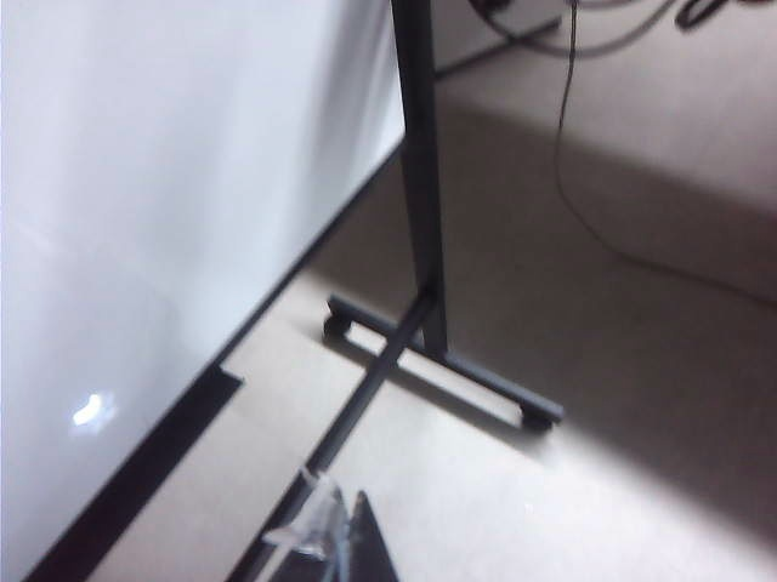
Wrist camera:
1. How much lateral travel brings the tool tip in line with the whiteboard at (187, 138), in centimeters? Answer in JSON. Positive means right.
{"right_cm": -12.3}
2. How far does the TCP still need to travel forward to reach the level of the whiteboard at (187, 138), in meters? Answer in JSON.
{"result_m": 0.276}
